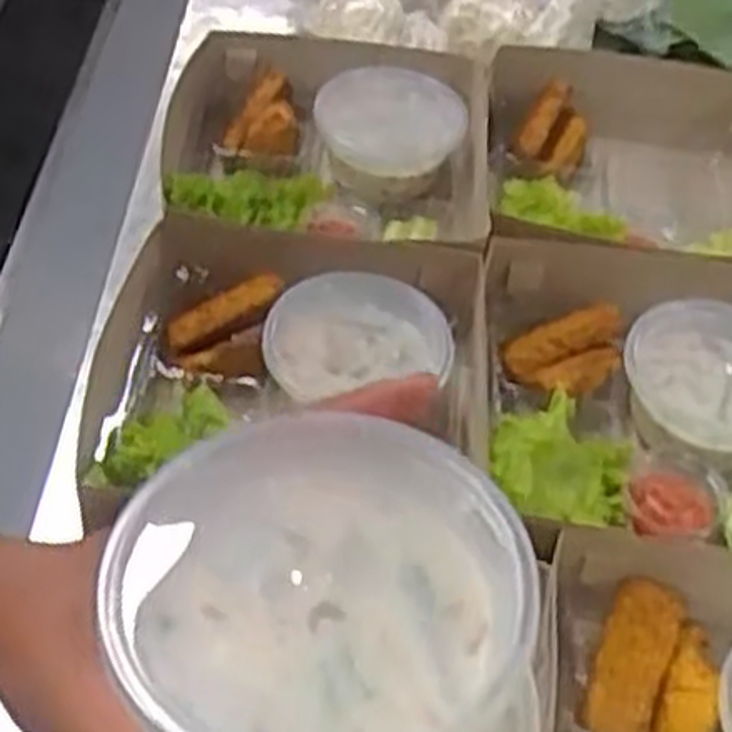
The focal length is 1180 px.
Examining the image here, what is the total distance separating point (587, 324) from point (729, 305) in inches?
3.35

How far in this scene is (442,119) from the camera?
2.722 ft

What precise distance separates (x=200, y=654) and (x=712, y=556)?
0.352 metres

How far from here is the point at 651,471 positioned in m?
0.665

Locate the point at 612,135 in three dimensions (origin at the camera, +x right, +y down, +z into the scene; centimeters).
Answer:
(19.1, -17.9, 91.4)

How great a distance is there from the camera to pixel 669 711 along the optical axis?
1.833 feet

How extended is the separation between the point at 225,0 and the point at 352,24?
247mm

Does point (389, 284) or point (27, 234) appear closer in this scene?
point (389, 284)

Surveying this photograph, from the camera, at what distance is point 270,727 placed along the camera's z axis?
285 mm

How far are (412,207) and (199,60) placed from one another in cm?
21.6

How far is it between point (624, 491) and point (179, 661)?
0.383 meters

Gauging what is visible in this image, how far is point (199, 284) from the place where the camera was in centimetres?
73.8

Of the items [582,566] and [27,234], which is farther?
[27,234]

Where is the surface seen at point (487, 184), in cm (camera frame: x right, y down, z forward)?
(8.5, -12.7, 82.6)

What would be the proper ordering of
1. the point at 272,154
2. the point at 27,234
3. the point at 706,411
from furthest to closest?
the point at 27,234 → the point at 272,154 → the point at 706,411

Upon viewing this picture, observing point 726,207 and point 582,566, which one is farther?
point 726,207

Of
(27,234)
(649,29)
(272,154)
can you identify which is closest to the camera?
(272,154)

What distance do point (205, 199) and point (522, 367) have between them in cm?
22.6

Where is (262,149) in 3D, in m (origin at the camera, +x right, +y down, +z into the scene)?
(-0.076, -0.160, 0.868)

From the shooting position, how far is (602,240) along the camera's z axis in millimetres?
728

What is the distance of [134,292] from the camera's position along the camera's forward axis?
0.733 metres

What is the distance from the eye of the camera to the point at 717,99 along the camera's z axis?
0.874 m

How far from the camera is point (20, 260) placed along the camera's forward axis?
2470 millimetres
